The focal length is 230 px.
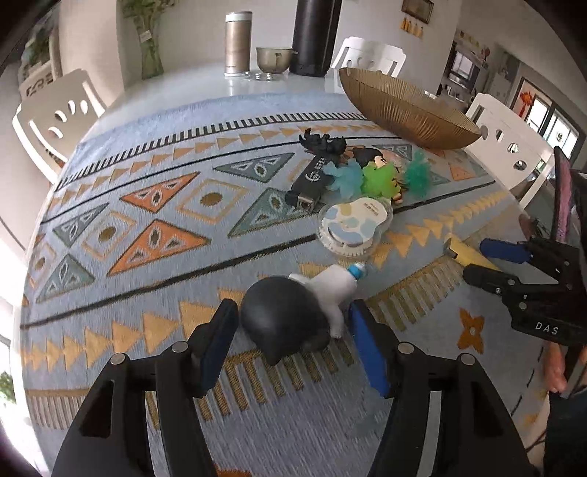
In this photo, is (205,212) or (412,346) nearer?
(412,346)

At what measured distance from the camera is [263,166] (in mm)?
206

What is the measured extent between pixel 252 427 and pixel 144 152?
28.8 centimetres

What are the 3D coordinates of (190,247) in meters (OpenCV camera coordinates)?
(-0.069, 0.002, 0.146)

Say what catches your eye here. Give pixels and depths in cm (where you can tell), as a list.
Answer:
- black toy (316, 173): 18.7 cm
- steel flask (237, 44)

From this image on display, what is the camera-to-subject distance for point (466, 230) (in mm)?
188

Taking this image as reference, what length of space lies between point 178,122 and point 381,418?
0.390 m

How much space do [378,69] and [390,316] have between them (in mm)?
887

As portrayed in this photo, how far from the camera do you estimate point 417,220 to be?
18.5cm

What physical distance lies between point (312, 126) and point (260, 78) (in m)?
0.314

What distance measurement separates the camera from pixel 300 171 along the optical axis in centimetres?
20.7

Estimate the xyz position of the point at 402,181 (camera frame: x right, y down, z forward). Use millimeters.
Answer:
(113, -64, 203)

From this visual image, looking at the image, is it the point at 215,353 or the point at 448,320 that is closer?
the point at 215,353

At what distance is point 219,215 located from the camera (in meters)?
0.165

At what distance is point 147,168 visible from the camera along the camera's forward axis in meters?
0.196

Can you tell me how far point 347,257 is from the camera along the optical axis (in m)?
0.153

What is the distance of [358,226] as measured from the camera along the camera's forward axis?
0.496 ft

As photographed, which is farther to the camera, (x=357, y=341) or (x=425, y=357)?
(x=357, y=341)
